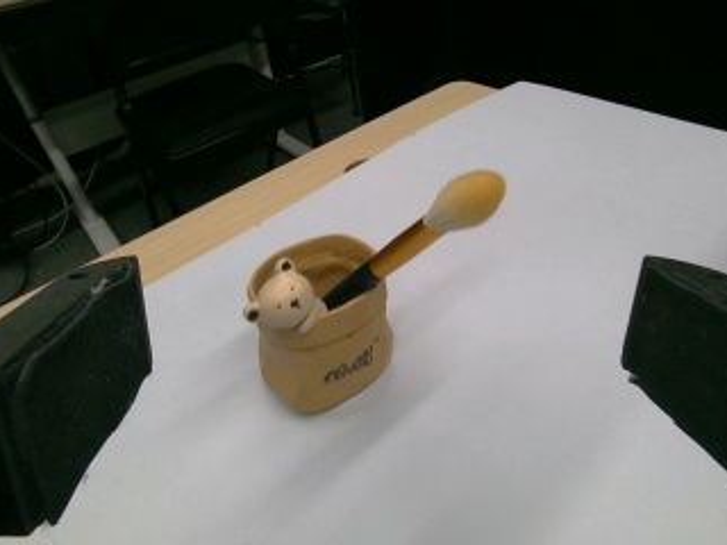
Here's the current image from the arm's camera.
The estimated depth of the surface at (562, 205) from the camera is 0.43 m.
From the camera's viewpoint, the farther of the surface at (375, 489) and the surface at (10, 280) is the surface at (10, 280).
Seen from the camera, the surface at (76, 76) lies at a depth of 1.54 m.
From where the picture was taken, the surface at (112, 116) is about 1.49 m away.
The surface at (7, 232) lies at roughly 1.57 m from the camera.
Seen from the camera, the surface at (1, 262) lies at a depth of 1.54 m.
Measured in 3D, the distance from the surface at (10, 280) to the surface at (76, 76) is 0.67 m.
